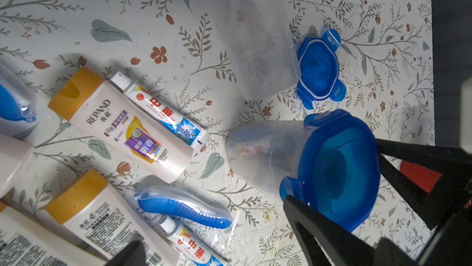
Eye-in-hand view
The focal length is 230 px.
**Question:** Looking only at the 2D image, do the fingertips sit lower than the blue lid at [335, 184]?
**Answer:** Yes.

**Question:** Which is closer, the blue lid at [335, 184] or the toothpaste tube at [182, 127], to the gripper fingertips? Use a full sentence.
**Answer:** When the blue lid at [335, 184] and the toothpaste tube at [182, 127] are compared by distance to the fingertips, the closer is the blue lid.

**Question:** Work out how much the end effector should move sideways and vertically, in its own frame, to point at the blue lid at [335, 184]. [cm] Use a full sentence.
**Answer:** To center the blue lid at [335, 184] on the tool axis, the gripper moves 5.8 centimeters right and 3.0 centimeters down.

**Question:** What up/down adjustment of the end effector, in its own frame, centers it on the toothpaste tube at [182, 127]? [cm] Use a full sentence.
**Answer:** The TCP, moving up or down in the gripper's own frame to center on the toothpaste tube at [182, 127], needs to go 3.0 centimeters down.

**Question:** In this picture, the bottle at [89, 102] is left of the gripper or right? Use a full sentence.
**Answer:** From the hand's current position, the bottle at [89, 102] is to the left.

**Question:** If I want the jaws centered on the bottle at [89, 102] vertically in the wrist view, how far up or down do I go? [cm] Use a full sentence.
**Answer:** In the gripper frame, the bottle at [89, 102]'s up/down displacement from the approach line is 1.3 centimeters up.

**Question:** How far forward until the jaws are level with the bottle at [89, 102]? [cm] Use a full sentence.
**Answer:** The approach-axis offset between the TCP and the bottle at [89, 102] is 11.2 centimeters.

